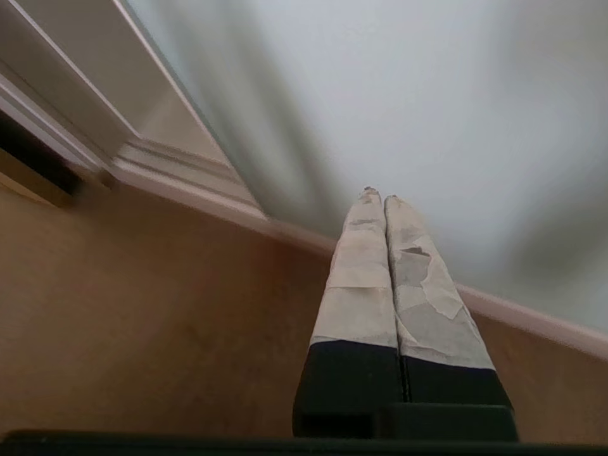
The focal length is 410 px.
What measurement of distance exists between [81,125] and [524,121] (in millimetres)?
916

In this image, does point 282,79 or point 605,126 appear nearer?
point 605,126

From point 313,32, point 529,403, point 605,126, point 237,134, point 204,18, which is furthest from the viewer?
point 529,403

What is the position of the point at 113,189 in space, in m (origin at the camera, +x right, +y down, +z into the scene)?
(-0.500, -0.103, 1.106)

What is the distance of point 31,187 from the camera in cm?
100.3

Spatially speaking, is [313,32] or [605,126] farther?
[313,32]

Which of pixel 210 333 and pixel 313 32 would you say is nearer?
pixel 313 32

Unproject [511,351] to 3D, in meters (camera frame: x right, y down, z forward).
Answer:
(0.399, 0.239, 0.738)

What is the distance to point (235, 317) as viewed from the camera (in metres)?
0.883

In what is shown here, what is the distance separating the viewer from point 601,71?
0.264 meters

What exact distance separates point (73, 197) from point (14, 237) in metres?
0.178

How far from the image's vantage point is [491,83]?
0.324m

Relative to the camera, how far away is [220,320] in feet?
2.905

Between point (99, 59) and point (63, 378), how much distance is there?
0.689 m

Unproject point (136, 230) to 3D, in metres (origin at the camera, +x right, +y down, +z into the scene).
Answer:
(-0.413, 0.005, 1.037)

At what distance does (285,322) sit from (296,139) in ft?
1.437

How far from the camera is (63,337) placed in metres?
0.953

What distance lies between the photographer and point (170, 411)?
0.825m

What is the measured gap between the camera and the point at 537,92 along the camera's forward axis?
0.307 m

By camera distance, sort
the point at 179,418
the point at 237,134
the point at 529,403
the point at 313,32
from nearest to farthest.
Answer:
the point at 313,32, the point at 237,134, the point at 529,403, the point at 179,418

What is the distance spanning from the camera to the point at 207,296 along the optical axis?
91.8 cm

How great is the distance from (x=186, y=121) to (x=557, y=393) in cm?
101.9

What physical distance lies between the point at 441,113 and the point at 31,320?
103.2cm
